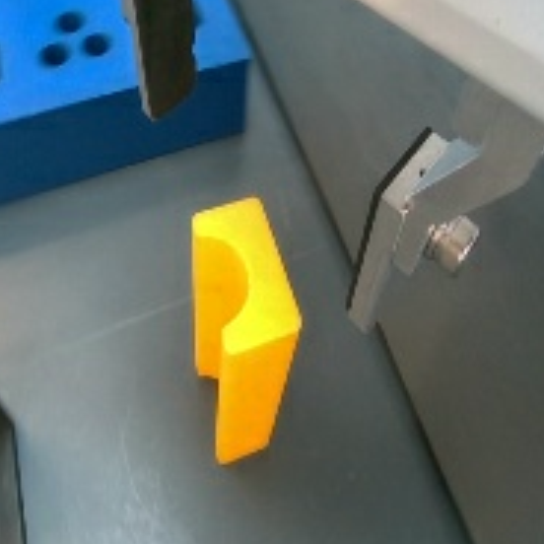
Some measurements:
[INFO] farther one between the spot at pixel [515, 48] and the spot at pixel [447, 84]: spot at pixel [447, 84]
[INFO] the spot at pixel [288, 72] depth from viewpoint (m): 0.349
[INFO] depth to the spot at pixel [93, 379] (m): 0.249
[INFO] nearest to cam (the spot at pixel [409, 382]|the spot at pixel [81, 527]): spot at pixel [81, 527]
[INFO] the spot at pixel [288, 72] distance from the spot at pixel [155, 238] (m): 0.141
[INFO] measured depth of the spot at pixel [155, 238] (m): 0.294
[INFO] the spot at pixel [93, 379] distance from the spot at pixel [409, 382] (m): 0.176
